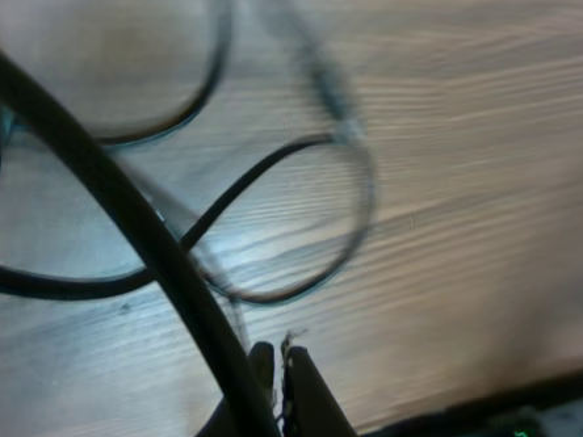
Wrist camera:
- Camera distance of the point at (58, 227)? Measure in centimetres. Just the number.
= 20.2
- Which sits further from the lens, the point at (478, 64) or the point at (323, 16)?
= point at (478, 64)
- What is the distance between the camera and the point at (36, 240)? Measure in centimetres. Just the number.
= 20.2
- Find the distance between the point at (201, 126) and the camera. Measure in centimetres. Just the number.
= 19.9
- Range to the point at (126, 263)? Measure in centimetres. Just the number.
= 22.1
